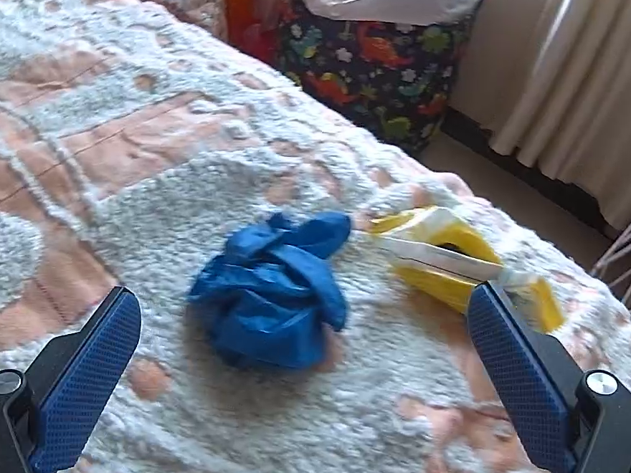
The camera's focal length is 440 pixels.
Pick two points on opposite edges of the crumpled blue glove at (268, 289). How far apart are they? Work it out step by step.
True span ≈ 6.0 cm
Endpoints: (191, 286), (343, 292)
Span in the image = √((343 - 191)² + (292 - 286)²) = 152 px
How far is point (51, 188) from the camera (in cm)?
18.4
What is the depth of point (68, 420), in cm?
6.6
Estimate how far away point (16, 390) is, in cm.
6.2
